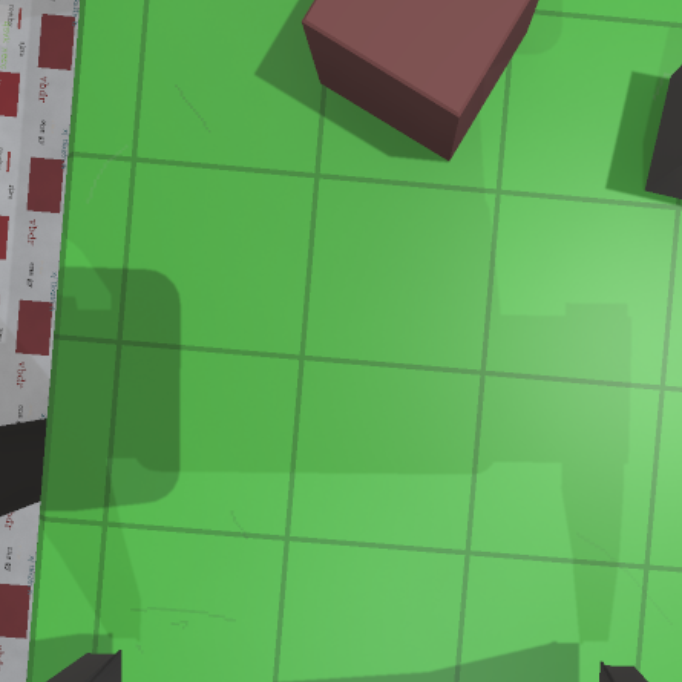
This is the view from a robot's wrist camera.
Query: How much lateral travel brings the tool tip in line with the block near (422, 37)? A rough figure will do. Reply in plain English.
Result: About 1 centimetre right, I think.
Query: Measure how far pixel (420, 160) is from the gripper's fingertips. A rough figure will do. Reply in plain English.
Result: Something like 10 centimetres.
Query: How far off is the block near (422, 37) from whoever took this picture? A rough figure will do. Reply in plain English.
Result: It's about 13 centimetres away.
